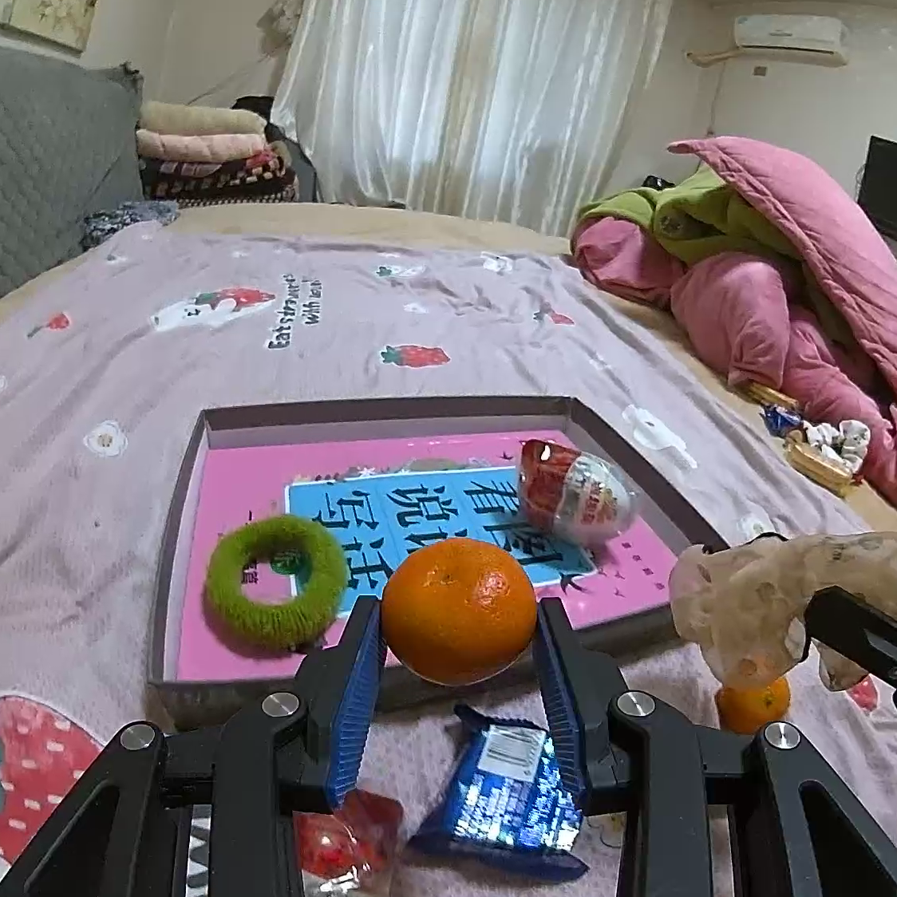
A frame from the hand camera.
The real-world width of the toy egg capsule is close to 7.3 cm.
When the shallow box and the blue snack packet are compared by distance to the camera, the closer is the blue snack packet.
